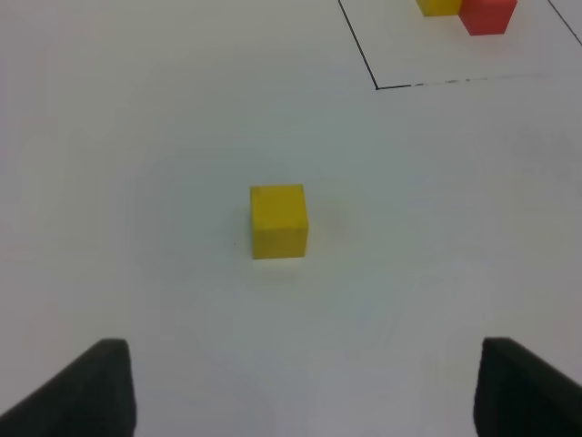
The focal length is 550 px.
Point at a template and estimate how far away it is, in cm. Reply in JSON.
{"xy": [436, 55], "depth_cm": 57.5}
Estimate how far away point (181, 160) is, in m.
0.465
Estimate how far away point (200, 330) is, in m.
0.370
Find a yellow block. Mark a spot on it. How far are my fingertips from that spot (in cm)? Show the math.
Where the fingertips would meet: pixel (311, 356), depth ≈ 12.4 cm
Yellow block: pixel (279, 222), depth ≈ 38.2 cm
Ahead = object depth - fingertip depth = 38.2 - 12.4 = 25.8 cm
Right of the fingertips ≈ -1.5 cm
Down from the fingertips ≈ -3.0 cm
Total distance = sqrt(ahead^2 + right^2 + down^2) = sqrt(25.8^2 + (-1.5)^2 + (-3.0)^2) = 26.0 cm
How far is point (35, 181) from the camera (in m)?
0.442
